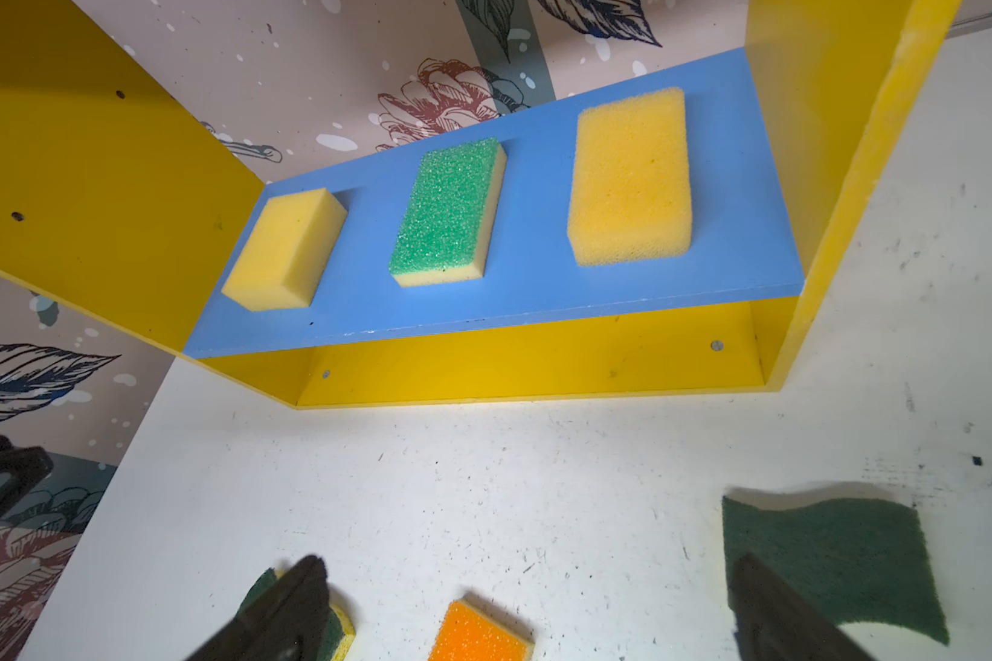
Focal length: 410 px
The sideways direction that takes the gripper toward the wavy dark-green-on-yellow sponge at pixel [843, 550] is right.
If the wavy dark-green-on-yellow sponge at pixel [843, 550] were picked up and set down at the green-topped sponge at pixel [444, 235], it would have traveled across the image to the left.
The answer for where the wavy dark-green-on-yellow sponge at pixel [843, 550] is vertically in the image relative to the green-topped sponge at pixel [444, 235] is down.
